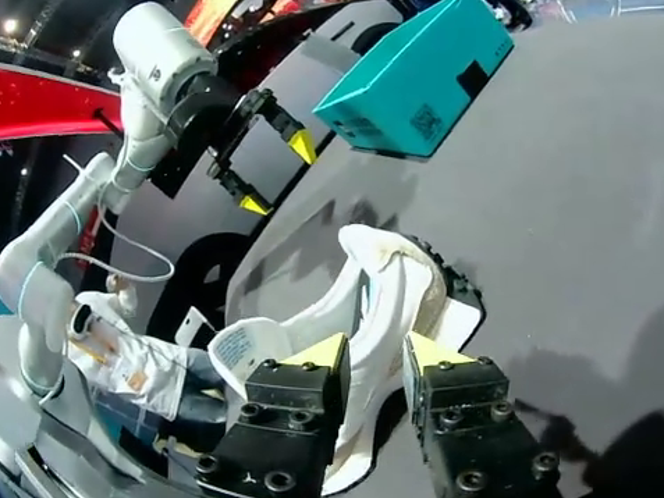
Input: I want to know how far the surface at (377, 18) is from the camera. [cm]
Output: 223.1 centimeters.
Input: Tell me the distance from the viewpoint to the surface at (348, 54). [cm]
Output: Approximately 69.6 centimeters.
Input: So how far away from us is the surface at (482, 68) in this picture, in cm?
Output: 36.7 centimeters from the camera.
